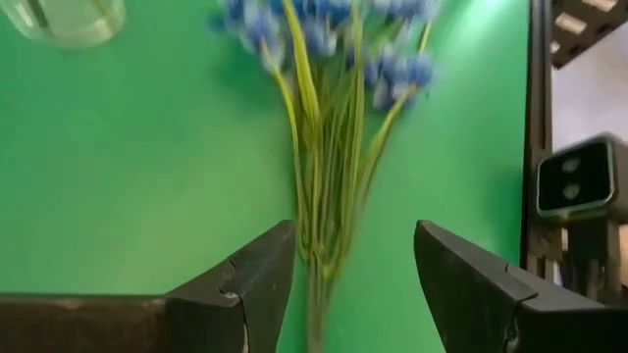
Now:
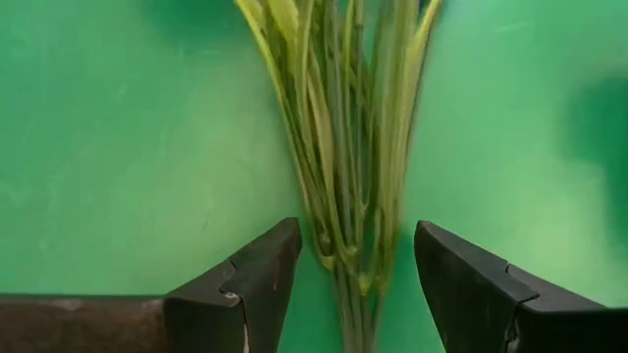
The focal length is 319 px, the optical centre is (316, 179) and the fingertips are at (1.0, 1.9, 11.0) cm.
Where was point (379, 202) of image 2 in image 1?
[342, 223]
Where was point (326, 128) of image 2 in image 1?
[319, 178]
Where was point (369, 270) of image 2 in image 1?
[330, 263]
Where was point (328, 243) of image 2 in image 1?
[307, 242]
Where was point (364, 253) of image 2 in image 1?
[329, 252]
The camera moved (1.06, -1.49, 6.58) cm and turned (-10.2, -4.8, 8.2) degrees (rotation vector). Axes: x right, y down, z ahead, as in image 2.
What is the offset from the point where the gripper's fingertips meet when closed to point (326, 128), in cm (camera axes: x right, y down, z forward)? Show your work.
Same point in image 1: (319, 178)
Lens distortion: small
Corrected for the turn = (319, 178) rotated by (10.2, 4.8, -8.2) degrees = (342, 118)
Shift in x = 342 - 326 = 16 px
Pixels from centre = 342 - 316 = 26 px
Depth = (focal length * move right - pixels from centre * move ahead) / shift = (319 * 1.06 - 26 * 6.58) / 16 = (338.14 - 171.08) / 16 = 167.06 / 16 = 10.4 cm
Right of the camera = (x - centre x) * depth / focal length = (326 - 316) * 10.4 / 319 = 0.3 cm
Down from the camera = (y - centre y) * depth / focal length = (128 - 179) * 10.4 / 319 = -1.7 cm
Offset = (right, down, depth) - fingertips = (0.3, -1.7, 10.4) - (1.0, 1.9, 11.0) = (-0.7, -3.6, -0.6) cm
If I closed now, would that point be between the fingertips? no
